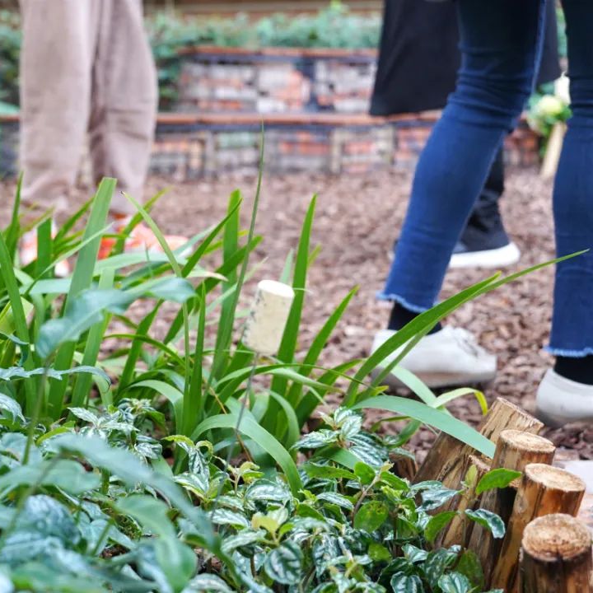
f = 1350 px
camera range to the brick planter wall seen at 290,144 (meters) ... 4.81
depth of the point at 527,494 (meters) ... 1.32
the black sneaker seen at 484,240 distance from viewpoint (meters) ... 2.82
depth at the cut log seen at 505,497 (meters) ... 1.37
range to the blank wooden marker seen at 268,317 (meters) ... 1.22
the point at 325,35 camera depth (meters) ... 5.27
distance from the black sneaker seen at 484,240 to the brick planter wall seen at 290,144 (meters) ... 2.04
